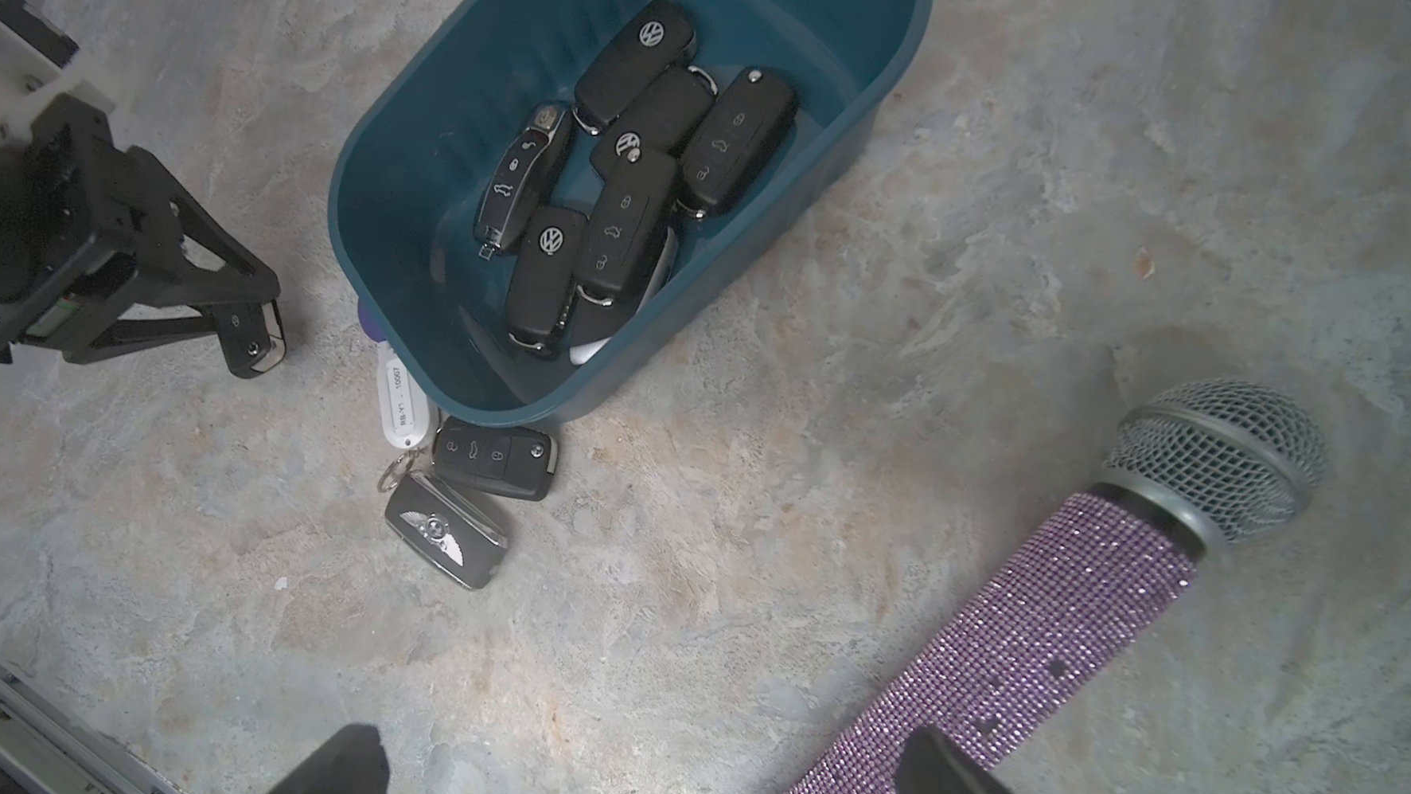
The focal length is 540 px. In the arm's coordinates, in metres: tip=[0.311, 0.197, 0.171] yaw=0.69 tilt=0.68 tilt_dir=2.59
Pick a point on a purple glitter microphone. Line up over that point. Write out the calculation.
Purple glitter microphone: at (1218, 459)
Spot straight below the gripper: (729, 618)
Error right in the image ≈ 0.160 m
Error up in the image ≈ 0.059 m
Image right, in the arm's axes = (cos(yaw), sin(yaw)) = (cos(0.69), sin(0.69)) = (0.771, 0.637)
Image up, in the arm's axes = (-sin(yaw), cos(yaw)) = (-0.637, 0.771)
Move = error right × image right + error up × image up = 0.160 × (0.771, 0.637) + 0.059 × (-0.637, 0.771) = (0.086, 0.147) m
Target = tip + move = (0.311, 0.197) + (0.086, 0.147) = (0.397, 0.344) m
Length of the move = √(0.086² + 0.147²) = 0.170 m
Lined up before moving (within 0.02 m)? 0.170 ≥ 0.02, so no
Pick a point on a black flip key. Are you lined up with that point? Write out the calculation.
Black flip key: at (740, 133)
Spot straight below the gripper: (729, 618)
Error right in the image ≈ 0.012 m
Error up in the image ≈ 0.209 m
Image right, in the arm's axes = (cos(yaw), sin(yaw)) = (cos(0.69), sin(0.69)) = (0.771, 0.637)
Image up, in the arm's axes = (-sin(yaw), cos(yaw)) = (-0.637, 0.771)
Move = error right × image right + error up × image up = 0.012 × (0.771, 0.637) + 0.209 × (-0.637, 0.771) = (-0.124, 0.169) m
Target = tip + move = (0.311, 0.197) + (-0.124, 0.169) = (0.187, 0.366) m
Length of the move = √((-0.124)² + 0.169²) = 0.210 m
Lined up (within 0.02 m)? 0.210 ≥ 0.02, so no
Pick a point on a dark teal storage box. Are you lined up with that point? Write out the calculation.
Dark teal storage box: at (814, 7)
Spot straight below the gripper: (729, 618)
Error right in the image ≈ 0.049 m
Error up in the image ≈ 0.272 m
Image right, in the arm's axes = (cos(yaw), sin(yaw)) = (cos(0.69), sin(0.69)) = (0.771, 0.637)
Image up, in the arm's axes = (-sin(yaw), cos(yaw)) = (-0.637, 0.771)
Move = error right × image right + error up × image up = 0.049 × (0.771, 0.637) + 0.272 × (-0.637, 0.771) = (-0.135, 0.241) m
Target = tip + move = (0.311, 0.197) + (-0.135, 0.241) = (0.176, 0.438) m
Length of the move = √((-0.135)² + 0.241²) = 0.276 m
Lined up (within 0.02 m)? 0.276 ≥ 0.02, so no
